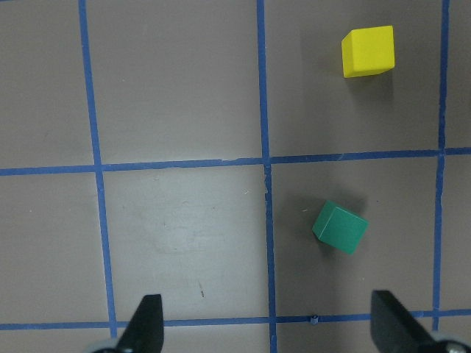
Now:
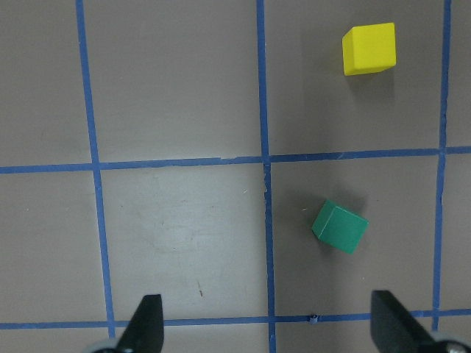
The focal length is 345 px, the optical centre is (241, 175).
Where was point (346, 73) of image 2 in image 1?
[345, 76]
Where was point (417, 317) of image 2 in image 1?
[417, 317]
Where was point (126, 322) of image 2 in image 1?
[127, 322]
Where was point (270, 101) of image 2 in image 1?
[270, 103]
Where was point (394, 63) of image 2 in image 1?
[392, 66]
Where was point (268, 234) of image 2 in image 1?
[269, 235]
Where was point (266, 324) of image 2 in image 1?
[267, 325]
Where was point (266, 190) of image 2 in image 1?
[266, 191]
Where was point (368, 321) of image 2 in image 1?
[368, 321]
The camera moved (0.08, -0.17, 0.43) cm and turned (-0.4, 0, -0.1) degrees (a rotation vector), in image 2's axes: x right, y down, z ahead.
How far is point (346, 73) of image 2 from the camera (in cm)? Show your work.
Same point in image 1: (345, 76)
Lens distortion: small
With the camera's turn undone = (345, 76) rotated by (0.4, 0, 0.1) degrees = (345, 74)
Disparity in x = 345 − 346 = -1 px, too small to triangulate
Depth by eye ≈ 45.5 cm
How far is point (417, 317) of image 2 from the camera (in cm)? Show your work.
Same point in image 1: (417, 317)
Lens distortion: small
With the camera's turn undone = (417, 317) rotated by (0.4, 0, 0.1) degrees = (416, 314)
Disparity in y = 314 − 317 = -3 px, too small to triangulate
Depth by eye ≈ 51.0 cm
